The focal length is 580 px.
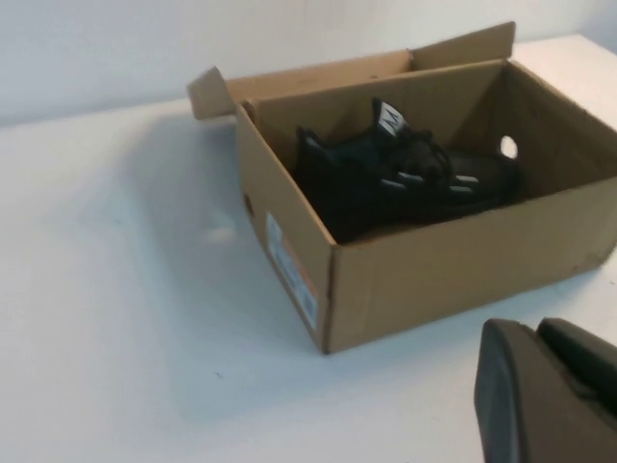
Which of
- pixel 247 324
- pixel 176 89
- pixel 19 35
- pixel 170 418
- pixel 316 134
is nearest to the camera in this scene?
pixel 170 418

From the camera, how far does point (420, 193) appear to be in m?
0.58

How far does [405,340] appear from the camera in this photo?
510mm

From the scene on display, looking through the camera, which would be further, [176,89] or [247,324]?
[176,89]

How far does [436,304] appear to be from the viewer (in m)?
0.51

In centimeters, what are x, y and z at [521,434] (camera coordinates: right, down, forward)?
(2.6, 2.3, 7.2)

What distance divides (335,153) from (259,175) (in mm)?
75

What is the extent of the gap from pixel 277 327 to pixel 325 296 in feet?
0.29

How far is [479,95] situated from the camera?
65.3cm

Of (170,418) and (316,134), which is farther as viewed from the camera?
(316,134)

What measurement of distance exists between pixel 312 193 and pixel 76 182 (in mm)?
278

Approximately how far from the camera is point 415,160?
1.880 ft

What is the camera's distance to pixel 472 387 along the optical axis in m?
0.48

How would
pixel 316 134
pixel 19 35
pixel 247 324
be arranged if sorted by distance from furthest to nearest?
pixel 19 35 > pixel 316 134 > pixel 247 324

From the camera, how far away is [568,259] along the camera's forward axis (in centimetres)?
53.7

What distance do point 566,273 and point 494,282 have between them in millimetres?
89

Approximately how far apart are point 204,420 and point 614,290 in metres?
0.40

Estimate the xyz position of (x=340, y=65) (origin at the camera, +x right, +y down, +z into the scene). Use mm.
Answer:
(48, -243, 794)

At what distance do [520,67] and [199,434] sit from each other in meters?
0.49

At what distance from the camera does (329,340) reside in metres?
0.48

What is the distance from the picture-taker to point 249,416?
451mm

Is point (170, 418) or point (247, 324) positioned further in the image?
point (247, 324)

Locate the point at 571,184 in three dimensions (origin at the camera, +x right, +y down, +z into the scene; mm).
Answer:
(268, -60, 594)
